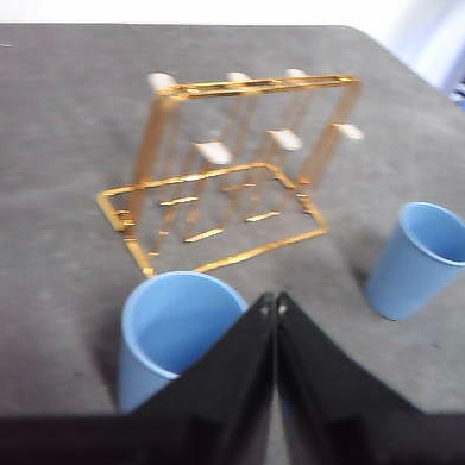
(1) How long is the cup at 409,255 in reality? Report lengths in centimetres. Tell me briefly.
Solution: Lengthwise, the cup at 409,255 comes in at around 12.6 cm.
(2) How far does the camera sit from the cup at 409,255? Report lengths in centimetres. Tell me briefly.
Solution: From the lens, the cup at 409,255 is about 49.4 cm away.
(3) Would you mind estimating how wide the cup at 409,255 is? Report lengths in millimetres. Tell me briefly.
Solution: Edge to edge, the cup at 409,255 spans 69 mm.
